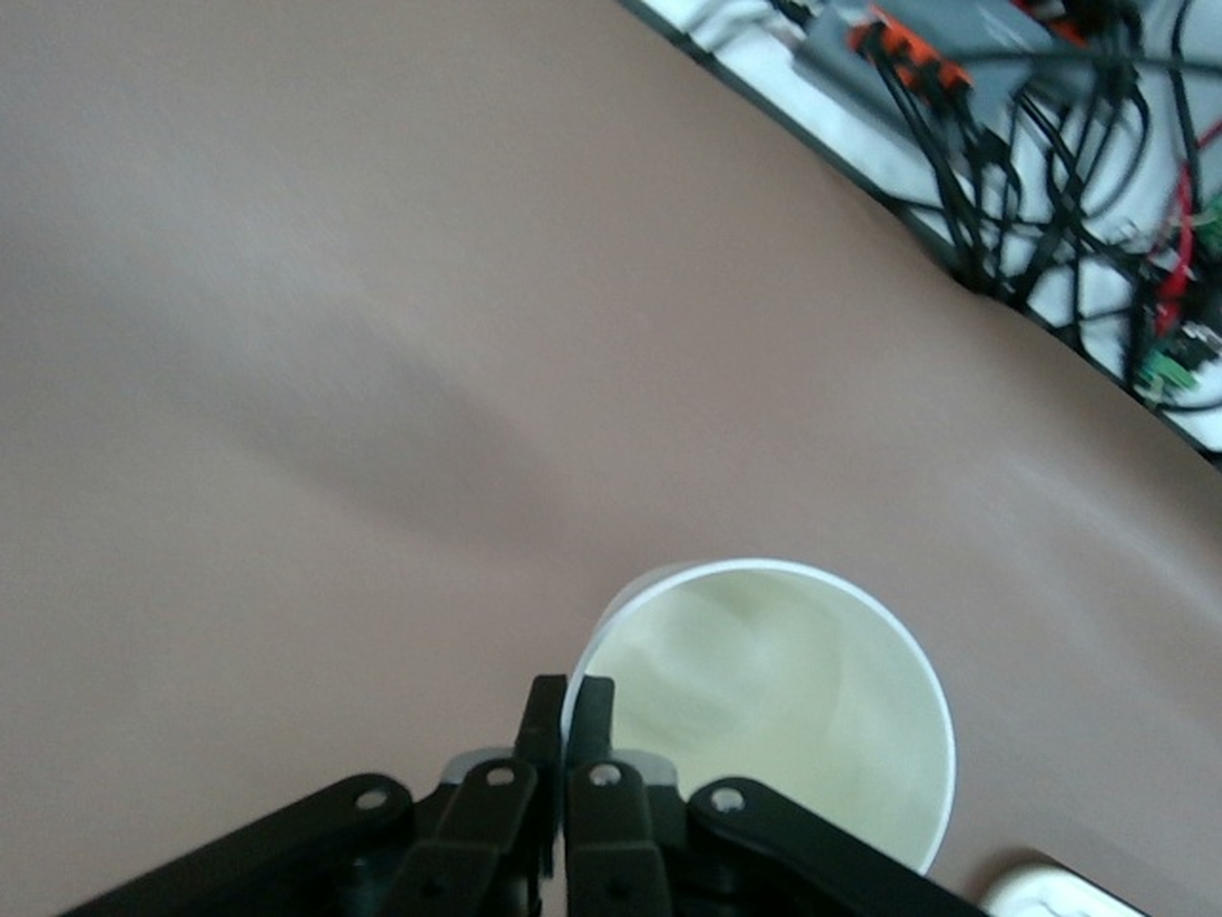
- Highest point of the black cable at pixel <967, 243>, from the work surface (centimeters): 3.4
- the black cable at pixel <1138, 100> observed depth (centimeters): 37.2
